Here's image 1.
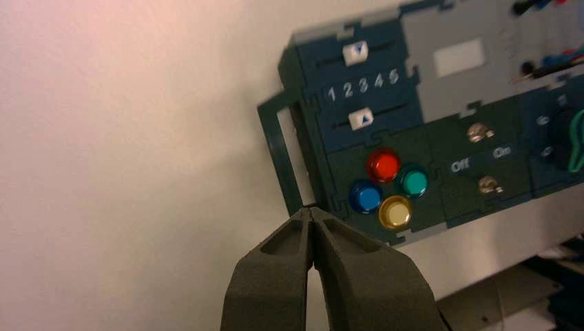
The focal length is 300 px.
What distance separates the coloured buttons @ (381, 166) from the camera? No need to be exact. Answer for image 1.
27 centimetres
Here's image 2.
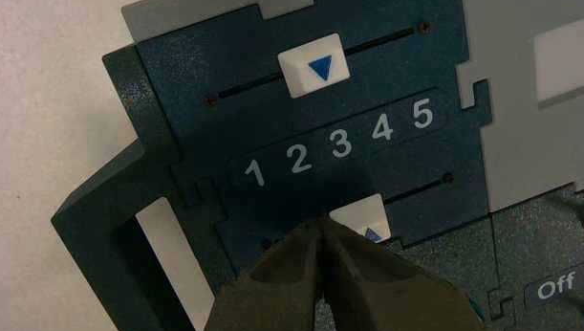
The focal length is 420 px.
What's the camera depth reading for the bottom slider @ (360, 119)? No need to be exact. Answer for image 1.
25 centimetres
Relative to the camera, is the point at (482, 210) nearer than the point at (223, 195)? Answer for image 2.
no
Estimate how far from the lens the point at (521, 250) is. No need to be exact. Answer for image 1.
41 centimetres
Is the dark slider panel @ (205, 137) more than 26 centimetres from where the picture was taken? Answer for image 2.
no
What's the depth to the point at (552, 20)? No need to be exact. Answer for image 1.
28 centimetres
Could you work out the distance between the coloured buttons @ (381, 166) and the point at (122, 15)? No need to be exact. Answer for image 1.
31 centimetres
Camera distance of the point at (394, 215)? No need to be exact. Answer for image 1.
27 centimetres
